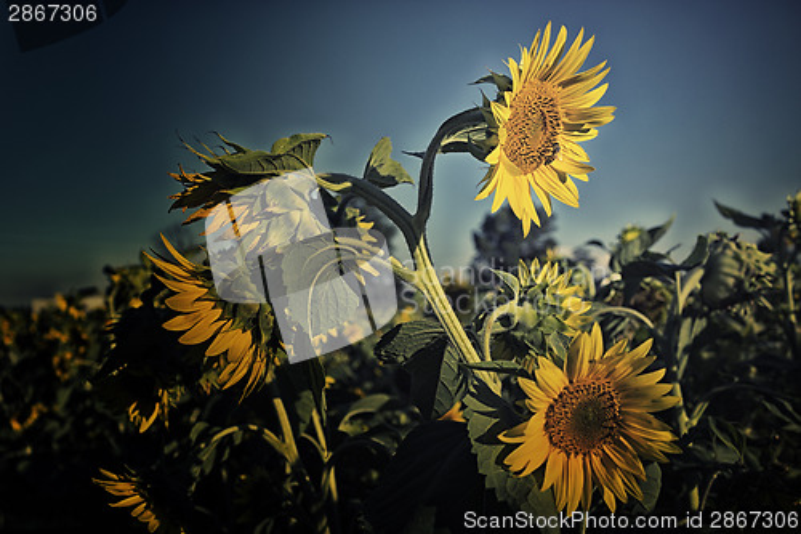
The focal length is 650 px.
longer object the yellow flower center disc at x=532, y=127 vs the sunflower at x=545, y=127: the sunflower
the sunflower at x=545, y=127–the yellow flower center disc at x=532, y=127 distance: 14 mm
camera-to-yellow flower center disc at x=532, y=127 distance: 476 mm
